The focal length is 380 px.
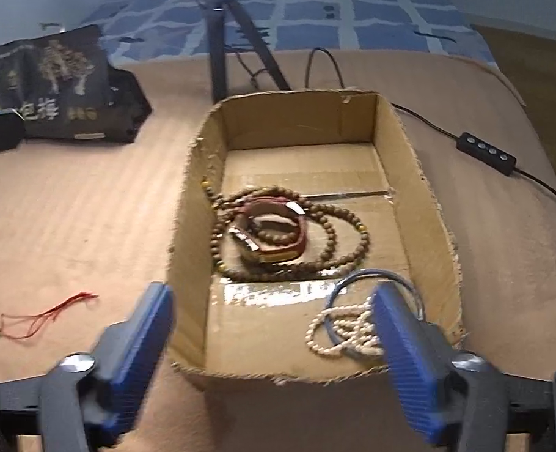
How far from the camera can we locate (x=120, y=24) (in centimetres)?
76.6

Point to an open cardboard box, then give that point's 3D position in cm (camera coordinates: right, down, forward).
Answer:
(415, 177), at (10.7, -3.6, 27.7)

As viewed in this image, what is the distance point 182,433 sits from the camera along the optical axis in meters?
0.221

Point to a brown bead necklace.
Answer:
(342, 240)

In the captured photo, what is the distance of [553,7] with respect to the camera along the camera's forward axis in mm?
1164

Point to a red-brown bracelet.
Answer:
(275,240)

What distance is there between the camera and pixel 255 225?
1.053ft

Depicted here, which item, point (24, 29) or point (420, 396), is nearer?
point (420, 396)

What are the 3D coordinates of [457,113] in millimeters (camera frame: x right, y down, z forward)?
(223, -134, 411)

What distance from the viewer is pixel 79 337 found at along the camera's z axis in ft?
0.878

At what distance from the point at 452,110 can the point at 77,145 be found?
0.483m

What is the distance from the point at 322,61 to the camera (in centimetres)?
50.9

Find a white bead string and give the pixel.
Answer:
(342, 331)

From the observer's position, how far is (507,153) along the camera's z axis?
1.116 ft

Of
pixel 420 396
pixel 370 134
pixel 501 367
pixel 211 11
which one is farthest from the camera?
pixel 370 134

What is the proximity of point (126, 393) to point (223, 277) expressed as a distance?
219 mm

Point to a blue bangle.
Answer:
[369, 273]

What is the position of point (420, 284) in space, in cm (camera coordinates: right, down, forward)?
(10.5, 4.5, 26.2)

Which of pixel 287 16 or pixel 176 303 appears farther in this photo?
pixel 287 16

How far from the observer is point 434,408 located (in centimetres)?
6.9

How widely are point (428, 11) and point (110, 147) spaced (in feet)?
2.293

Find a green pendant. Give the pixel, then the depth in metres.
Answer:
(36, 317), 0.279 metres

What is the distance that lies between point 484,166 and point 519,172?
1.62 inches
